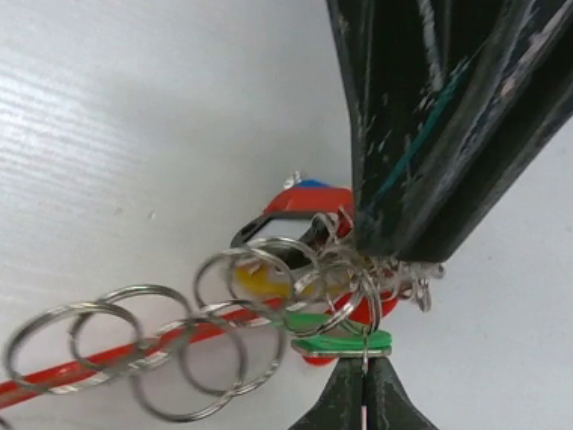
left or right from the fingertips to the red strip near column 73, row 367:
left
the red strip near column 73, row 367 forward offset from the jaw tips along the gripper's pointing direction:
0.02 metres
